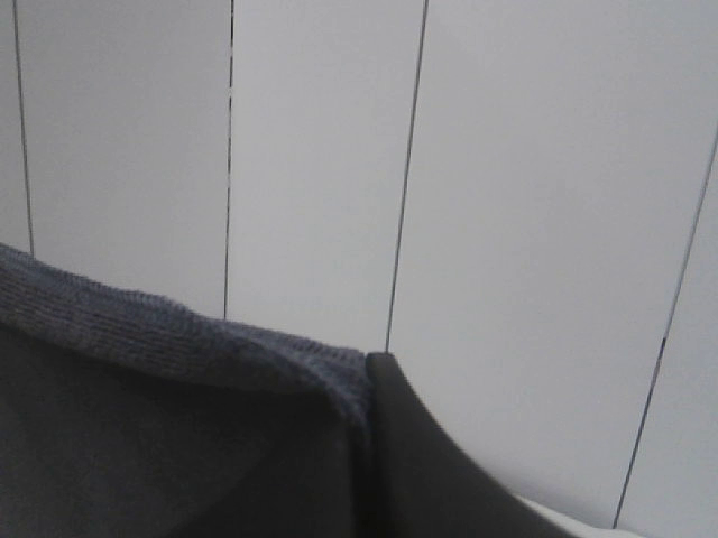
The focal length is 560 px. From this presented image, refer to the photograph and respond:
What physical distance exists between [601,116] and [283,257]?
1.178 ft

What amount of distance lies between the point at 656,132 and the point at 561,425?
0.304m

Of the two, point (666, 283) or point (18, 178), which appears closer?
point (666, 283)

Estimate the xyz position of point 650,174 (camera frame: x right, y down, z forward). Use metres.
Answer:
(0.256, -0.066, 0.498)

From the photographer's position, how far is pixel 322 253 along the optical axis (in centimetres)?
63.0

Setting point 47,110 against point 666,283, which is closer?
point 666,283

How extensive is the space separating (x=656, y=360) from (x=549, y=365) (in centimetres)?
9.7

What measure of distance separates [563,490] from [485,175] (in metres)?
0.350

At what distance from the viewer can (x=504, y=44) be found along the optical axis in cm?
50.8

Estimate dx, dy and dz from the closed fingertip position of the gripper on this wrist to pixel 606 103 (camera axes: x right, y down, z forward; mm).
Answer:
(215, -159, 374)

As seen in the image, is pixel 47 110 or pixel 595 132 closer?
pixel 595 132

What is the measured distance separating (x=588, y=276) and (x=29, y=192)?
27.55 inches

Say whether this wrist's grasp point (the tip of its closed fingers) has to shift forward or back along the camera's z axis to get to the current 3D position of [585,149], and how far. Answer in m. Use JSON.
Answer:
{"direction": "forward", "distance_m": 0.389}

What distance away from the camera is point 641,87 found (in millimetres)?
482

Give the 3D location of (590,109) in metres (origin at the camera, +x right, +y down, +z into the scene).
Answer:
(0.204, -0.124, 0.499)

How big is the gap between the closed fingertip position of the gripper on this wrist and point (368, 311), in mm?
512

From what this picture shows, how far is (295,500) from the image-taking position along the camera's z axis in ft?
0.220

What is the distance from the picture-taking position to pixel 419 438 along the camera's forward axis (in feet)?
0.273

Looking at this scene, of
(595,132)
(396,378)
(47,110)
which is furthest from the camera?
(47,110)

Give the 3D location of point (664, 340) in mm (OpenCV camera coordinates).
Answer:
(287, 85, 532)

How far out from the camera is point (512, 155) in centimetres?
53.1

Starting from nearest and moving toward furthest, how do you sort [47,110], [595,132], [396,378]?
[396,378]
[595,132]
[47,110]

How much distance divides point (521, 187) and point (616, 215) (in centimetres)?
8.8

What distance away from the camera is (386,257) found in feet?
1.987

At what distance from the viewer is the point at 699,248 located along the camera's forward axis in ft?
1.644

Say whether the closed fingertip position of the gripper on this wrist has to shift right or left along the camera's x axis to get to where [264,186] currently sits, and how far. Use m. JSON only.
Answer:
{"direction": "left", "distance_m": 0.107}

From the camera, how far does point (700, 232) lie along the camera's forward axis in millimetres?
498
